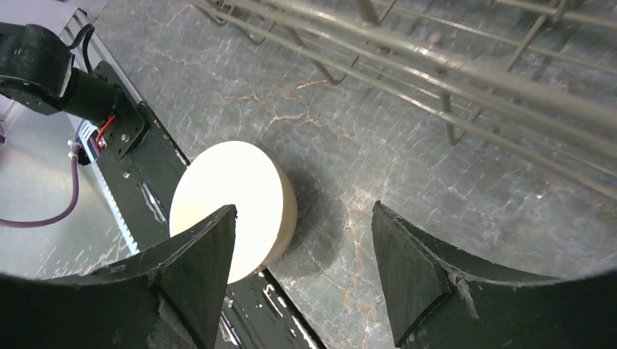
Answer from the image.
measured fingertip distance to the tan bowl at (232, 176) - 14.2 centimeters
